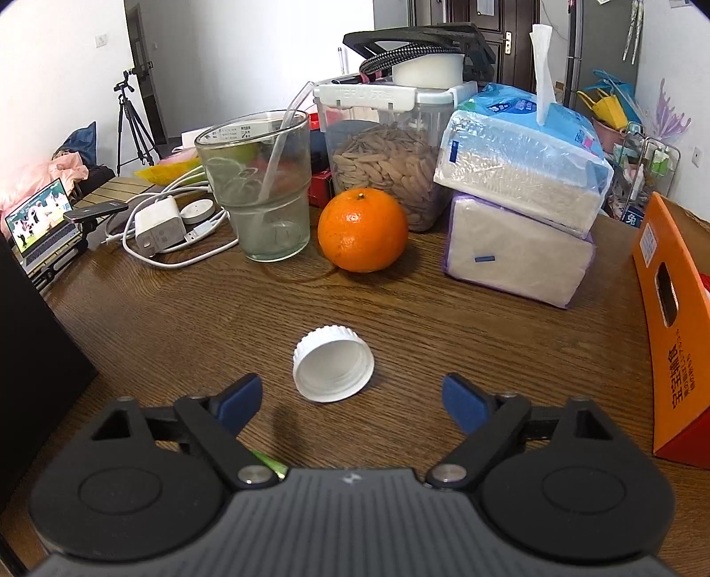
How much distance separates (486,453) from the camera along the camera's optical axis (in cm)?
6.5

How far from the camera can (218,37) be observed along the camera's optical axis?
2194 mm

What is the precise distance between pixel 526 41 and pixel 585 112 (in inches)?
76.92

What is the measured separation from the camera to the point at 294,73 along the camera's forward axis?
7.307 feet

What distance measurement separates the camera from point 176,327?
0.219m

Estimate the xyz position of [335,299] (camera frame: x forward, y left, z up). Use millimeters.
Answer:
(229, 13, -2)

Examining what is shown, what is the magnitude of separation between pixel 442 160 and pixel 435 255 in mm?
90

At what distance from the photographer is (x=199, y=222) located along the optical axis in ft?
1.056

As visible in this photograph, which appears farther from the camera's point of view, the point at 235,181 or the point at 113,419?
the point at 235,181

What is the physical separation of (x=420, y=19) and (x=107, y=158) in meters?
3.267

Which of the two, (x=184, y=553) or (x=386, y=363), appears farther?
(x=386, y=363)

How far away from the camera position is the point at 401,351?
0.639ft

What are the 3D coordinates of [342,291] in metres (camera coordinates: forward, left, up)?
(0.235, 0.008, 0.003)

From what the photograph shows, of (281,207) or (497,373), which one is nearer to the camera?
(497,373)

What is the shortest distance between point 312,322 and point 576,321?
187mm

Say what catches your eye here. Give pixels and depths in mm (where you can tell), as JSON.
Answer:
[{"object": "worktop", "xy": [444, 337], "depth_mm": 199}, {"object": "glass", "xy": [262, 187]}]

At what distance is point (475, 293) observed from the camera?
225 millimetres

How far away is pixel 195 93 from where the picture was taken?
2751 millimetres
